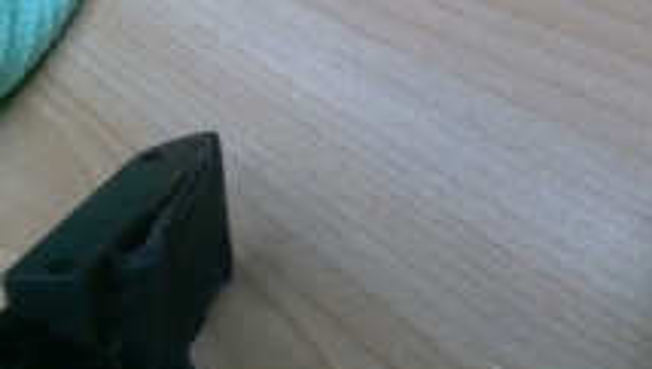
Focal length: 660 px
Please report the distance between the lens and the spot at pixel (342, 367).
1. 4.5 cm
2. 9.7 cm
2.
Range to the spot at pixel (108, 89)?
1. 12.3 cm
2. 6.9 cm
1.
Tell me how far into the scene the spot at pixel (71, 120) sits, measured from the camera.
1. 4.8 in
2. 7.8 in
1.
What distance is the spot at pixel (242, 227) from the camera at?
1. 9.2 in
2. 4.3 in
2.
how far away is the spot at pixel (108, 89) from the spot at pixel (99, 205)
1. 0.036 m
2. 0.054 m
2.
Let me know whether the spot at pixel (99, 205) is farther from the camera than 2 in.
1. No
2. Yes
2.
